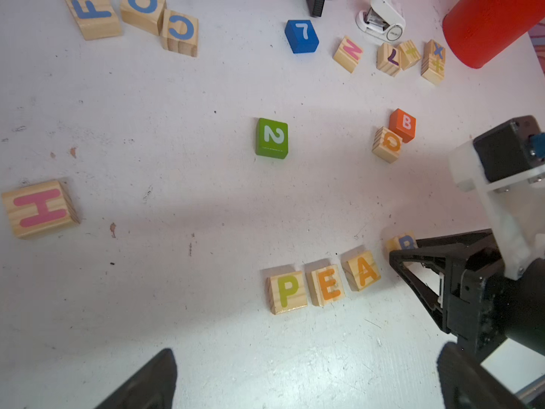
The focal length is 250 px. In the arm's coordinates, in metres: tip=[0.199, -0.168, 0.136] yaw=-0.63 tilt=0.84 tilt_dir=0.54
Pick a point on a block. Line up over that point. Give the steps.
Block: pixel (361, 273)
Going straight down, the gripper lands at: (236, 329)
Gap right in the picture: about 0.115 m
Gap up in the picture: about 0.044 m
Picture right, in the arm's axes = (cos(yaw), sin(yaw)) = (cos(-0.63), sin(-0.63)) = (0.808, -0.589)
Picture up, in the arm's axes = (-sin(yaw), cos(yaw)) = (0.589, 0.808)
Move = gap right * picture right + gap up * picture up = 0.115 * (0.808, -0.589) + 0.044 * (0.589, 0.808) = (0.119, -0.032) m
Goal = tip + move = (0.199, -0.168) + (0.119, -0.032) = (0.318, -0.200) m
Length of the move = sqrt(0.119^2 + (-0.032)^2) = 0.123 m
Lined up before moving (within 0.02 m)? 0.123 >= 0.02, so no
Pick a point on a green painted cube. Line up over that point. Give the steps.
Green painted cube: pixel (271, 138)
Going straight down, the gripper lands at: (236, 329)
Gap right in the picture: about 0.021 m
Gap up in the picture: about 0.160 m
Picture right, in the arm's axes = (cos(yaw), sin(yaw)) = (cos(-0.63), sin(-0.63)) = (0.808, -0.589)
Picture up, in the arm's axes = (-sin(yaw), cos(yaw)) = (0.589, 0.808)
Move = gap right * picture right + gap up * picture up = 0.021 * (0.808, -0.589) + 0.160 * (0.589, 0.808) = (0.111, 0.117) m
Goal = tip + move = (0.199, -0.168) + (0.111, 0.117) = (0.310, -0.051) m
Length of the move = sqrt(0.111^2 + 0.117^2) = 0.161 m
Lined up before moving (within 0.02 m)? 0.161 >= 0.02, so no
